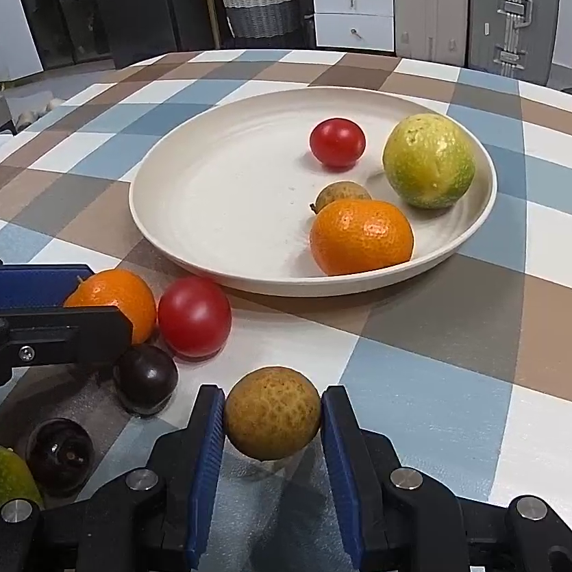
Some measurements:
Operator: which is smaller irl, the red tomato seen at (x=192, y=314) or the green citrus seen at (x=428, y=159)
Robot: The red tomato.
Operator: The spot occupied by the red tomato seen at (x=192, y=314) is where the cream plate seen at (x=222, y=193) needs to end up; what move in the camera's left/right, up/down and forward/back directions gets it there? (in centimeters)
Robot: Left by 0.0 cm, down by 6.6 cm and back by 8.9 cm.
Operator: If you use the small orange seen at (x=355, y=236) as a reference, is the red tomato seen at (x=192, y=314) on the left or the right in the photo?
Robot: Left.
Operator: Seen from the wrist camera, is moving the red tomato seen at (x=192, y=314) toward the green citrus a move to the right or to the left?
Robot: Right.
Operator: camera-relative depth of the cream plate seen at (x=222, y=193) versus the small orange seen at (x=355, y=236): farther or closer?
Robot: Farther.
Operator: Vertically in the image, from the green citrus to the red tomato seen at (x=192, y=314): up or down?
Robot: Down.
